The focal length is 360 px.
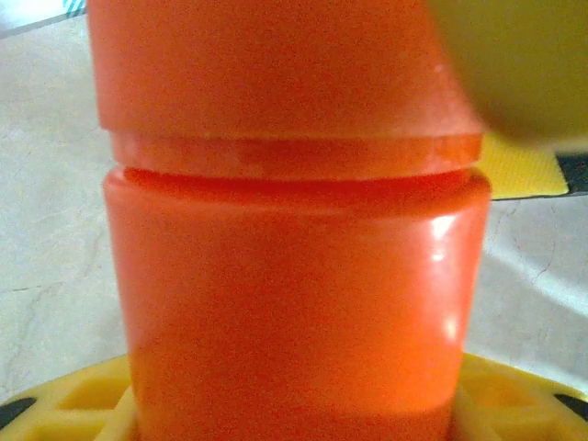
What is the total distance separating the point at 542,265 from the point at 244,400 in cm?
43.9

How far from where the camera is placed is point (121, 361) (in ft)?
0.238

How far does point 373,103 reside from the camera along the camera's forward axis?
0.043 m

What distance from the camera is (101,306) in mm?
268

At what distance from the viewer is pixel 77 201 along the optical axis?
30.6cm

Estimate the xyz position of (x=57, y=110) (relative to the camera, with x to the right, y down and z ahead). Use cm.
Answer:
(-22.6, -10.8, 34.8)

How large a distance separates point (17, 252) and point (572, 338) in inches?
19.61

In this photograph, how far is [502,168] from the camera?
8.6cm

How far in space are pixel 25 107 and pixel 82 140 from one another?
0.066 meters

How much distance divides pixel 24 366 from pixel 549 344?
1.432 ft

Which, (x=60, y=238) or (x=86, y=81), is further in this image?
(x=86, y=81)

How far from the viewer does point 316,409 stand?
5.2cm

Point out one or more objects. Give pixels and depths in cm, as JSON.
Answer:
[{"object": "bottle", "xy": [294, 276], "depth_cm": 4.6}]

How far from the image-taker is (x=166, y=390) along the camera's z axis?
55 millimetres

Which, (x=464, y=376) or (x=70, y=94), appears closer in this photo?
(x=464, y=376)

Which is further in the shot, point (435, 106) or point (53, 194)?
point (53, 194)

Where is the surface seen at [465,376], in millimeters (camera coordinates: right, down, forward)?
(33, 29, 66)

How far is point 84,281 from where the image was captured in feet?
0.901
